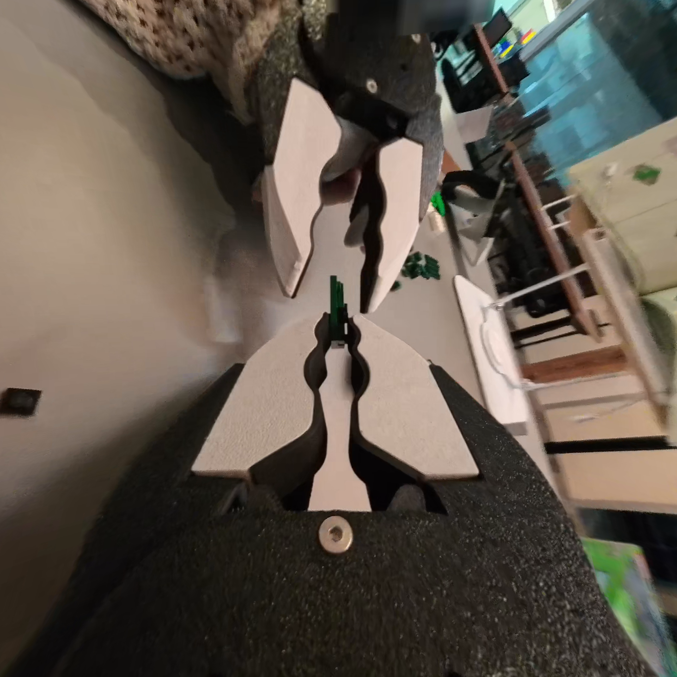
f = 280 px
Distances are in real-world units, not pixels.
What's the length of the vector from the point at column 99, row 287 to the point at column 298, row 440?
4.5 inches
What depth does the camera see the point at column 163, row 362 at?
5.0 inches
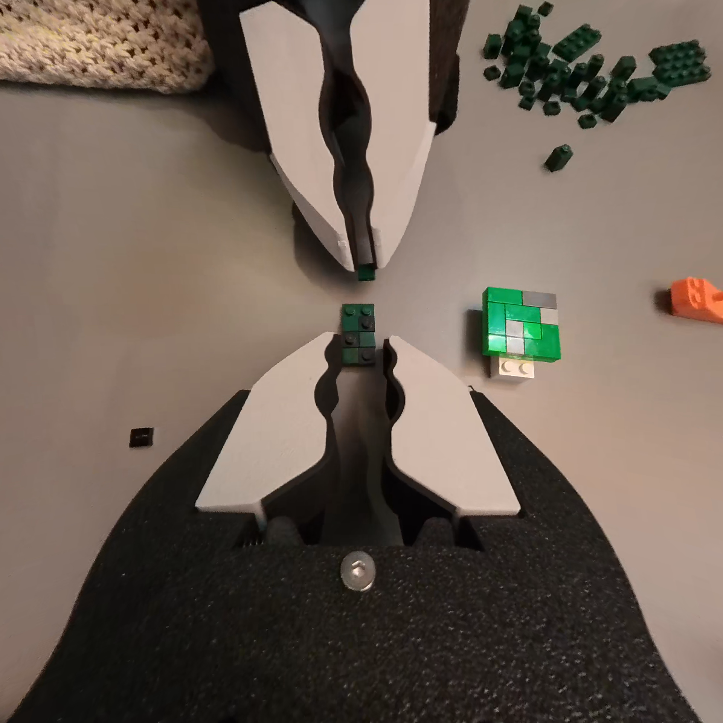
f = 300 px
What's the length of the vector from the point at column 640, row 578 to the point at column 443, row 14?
8.7 inches
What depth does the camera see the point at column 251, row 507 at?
2.5 inches
